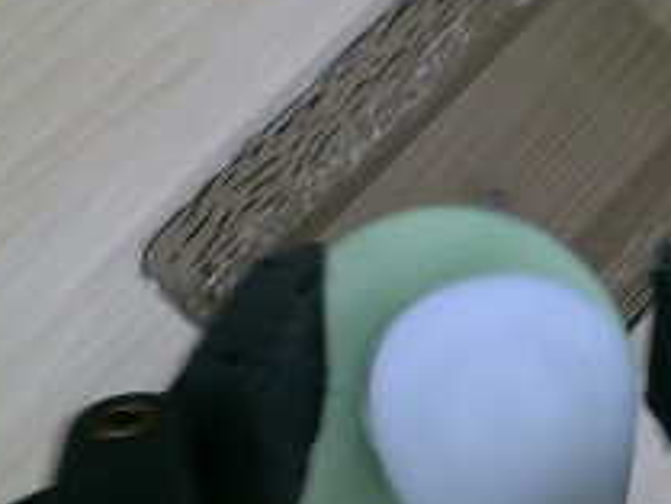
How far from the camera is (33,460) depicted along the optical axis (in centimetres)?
33.8

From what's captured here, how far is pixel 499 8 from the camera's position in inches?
13.63

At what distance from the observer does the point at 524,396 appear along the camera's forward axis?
0.290ft

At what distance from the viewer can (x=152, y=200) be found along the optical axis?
1.154 ft

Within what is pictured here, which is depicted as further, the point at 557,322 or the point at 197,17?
the point at 197,17

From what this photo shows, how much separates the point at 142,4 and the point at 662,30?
0.866 ft

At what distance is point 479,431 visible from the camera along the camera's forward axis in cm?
8.8

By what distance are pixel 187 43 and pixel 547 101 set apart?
0.597 ft

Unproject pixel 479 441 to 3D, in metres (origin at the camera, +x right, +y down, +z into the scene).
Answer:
(0.019, 0.025, 0.088)

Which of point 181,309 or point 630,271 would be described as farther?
point 630,271

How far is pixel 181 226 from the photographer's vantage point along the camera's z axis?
277 millimetres

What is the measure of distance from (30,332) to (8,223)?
2.13 inches

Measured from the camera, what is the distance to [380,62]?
307mm

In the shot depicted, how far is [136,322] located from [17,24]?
0.163 metres

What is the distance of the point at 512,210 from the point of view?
1.084 feet

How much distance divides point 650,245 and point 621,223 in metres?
0.018

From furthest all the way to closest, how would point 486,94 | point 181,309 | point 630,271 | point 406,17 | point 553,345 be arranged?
point 486,94 > point 630,271 > point 406,17 > point 181,309 > point 553,345

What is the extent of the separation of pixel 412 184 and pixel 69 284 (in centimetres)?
17.0

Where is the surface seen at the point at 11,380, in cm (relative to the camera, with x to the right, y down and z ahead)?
(-14.8, 6.0, 34.5)

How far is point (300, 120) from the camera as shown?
286mm

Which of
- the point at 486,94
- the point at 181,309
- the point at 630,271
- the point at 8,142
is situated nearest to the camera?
the point at 181,309

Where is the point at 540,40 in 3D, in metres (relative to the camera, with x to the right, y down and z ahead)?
(0.105, -0.107, 0.343)

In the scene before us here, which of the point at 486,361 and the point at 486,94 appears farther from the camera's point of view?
the point at 486,94
